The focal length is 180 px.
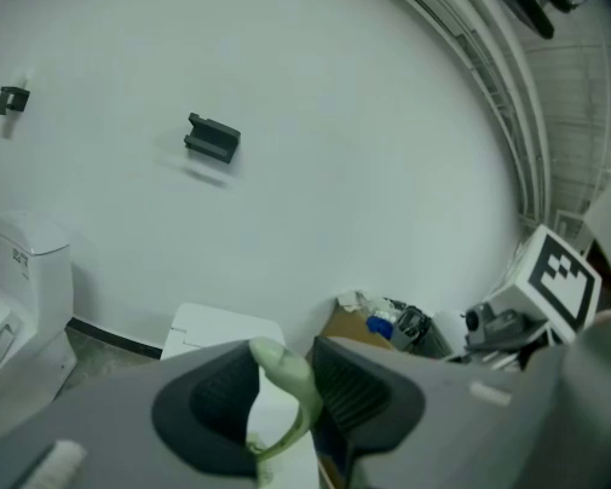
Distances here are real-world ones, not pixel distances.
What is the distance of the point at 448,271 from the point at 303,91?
1552mm

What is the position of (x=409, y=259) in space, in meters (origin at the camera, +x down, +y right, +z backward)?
(0.087, 0.631, -1.044)

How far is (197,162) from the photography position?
55.0 centimetres

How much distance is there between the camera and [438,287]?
1286 millimetres

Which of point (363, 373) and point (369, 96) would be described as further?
point (369, 96)

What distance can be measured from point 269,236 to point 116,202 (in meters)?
0.62

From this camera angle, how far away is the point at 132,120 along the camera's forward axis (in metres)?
0.41

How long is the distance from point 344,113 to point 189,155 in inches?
24.88

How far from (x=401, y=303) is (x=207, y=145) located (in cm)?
130.3

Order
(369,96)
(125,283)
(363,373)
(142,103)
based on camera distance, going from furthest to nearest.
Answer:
1. (369,96)
2. (125,283)
3. (142,103)
4. (363,373)

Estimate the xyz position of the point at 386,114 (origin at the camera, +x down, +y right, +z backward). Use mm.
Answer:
(-612, 395, -739)

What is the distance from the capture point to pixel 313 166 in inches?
27.41

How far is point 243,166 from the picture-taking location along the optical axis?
24.04 inches

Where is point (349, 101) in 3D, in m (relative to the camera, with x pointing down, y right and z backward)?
(-0.606, 0.198, -0.663)

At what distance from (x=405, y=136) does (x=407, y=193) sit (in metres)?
0.29

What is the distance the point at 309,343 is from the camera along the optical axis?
3.195 feet

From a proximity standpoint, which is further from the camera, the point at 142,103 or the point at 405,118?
the point at 405,118

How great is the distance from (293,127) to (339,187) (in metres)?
0.30

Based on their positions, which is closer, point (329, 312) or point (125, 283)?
point (125, 283)

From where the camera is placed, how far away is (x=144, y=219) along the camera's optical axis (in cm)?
52.5

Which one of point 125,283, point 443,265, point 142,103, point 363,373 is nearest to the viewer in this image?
point 363,373

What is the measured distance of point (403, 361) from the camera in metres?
0.07

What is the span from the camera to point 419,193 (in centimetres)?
93.0
